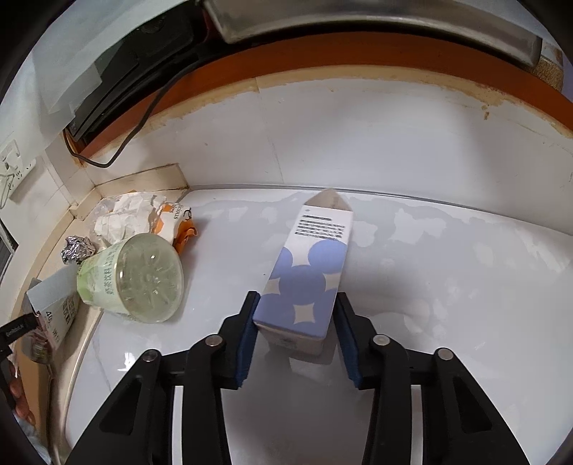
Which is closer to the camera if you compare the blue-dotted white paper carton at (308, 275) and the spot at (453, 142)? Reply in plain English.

The blue-dotted white paper carton at (308, 275) is closest.

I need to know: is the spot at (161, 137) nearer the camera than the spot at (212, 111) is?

no

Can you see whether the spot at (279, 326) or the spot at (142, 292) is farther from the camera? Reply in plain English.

The spot at (142, 292).

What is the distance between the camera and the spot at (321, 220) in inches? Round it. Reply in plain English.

Its depth is about 5 inches.

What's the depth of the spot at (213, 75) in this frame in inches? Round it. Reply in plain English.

Approximately 6 inches.

